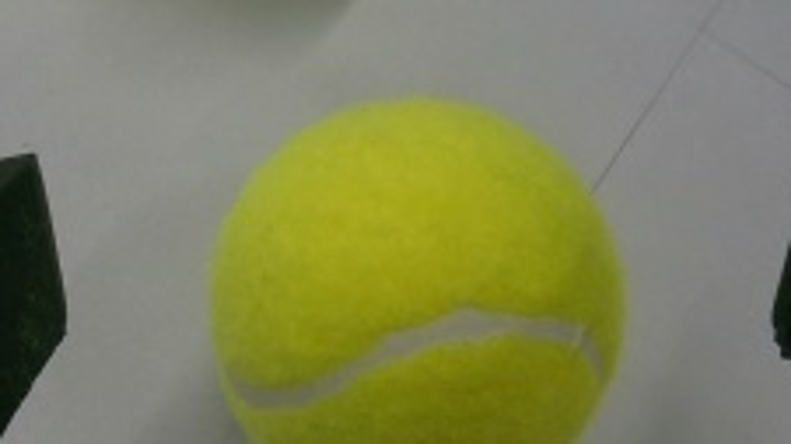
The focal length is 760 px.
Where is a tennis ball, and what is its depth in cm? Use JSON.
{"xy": [418, 277], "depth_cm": 9.5}
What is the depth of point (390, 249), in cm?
9.6
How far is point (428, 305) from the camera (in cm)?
9.4
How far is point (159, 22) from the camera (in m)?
0.173
